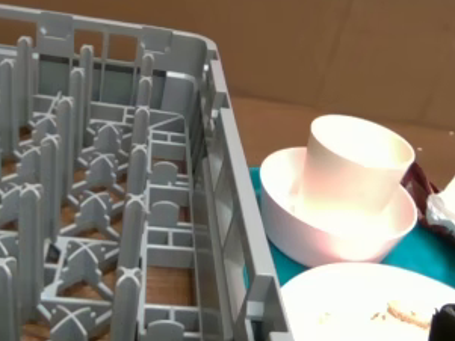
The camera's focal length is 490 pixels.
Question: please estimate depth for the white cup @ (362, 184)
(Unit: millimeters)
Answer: Estimated at 334 millimeters.

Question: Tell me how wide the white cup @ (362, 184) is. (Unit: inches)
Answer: About 2.5 inches.

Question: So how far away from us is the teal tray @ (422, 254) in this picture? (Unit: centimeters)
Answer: Close to 39.7 centimeters.

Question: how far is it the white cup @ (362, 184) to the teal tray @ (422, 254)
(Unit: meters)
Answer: roughly 0.112 meters

